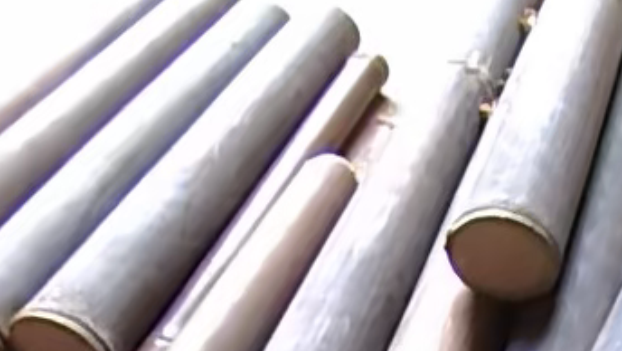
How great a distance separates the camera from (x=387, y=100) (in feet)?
3.63

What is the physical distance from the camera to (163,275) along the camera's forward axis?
0.81 m

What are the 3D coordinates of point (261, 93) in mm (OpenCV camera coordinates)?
(-48, -81, 1048)

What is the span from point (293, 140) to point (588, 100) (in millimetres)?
308

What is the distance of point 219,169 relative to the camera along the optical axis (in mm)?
933

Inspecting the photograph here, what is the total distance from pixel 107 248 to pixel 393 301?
0.22 m

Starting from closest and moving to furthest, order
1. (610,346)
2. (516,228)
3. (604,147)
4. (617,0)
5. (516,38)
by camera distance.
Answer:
(610,346)
(516,228)
(604,147)
(617,0)
(516,38)

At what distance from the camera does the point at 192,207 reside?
2.848 ft

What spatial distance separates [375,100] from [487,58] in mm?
138

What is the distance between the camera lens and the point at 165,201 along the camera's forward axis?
2.808 feet

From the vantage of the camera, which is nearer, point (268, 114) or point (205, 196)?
point (205, 196)

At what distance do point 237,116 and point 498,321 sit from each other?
38.2 cm

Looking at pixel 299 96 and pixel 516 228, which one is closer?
pixel 516 228

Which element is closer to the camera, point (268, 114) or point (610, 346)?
point (610, 346)

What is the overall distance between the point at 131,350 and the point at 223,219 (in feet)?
0.53

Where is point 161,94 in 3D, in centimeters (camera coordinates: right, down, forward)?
(-14.4, -7.8, 104.9)

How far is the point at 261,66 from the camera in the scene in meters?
1.08

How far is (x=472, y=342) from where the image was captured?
67.7 centimetres

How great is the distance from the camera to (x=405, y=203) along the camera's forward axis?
2.661 ft

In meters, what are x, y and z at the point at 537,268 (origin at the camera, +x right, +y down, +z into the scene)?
(0.153, 0.063, 0.694)

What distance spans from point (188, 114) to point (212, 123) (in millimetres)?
38

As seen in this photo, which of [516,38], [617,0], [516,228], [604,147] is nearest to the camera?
[516,228]

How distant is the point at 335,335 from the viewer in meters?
0.69
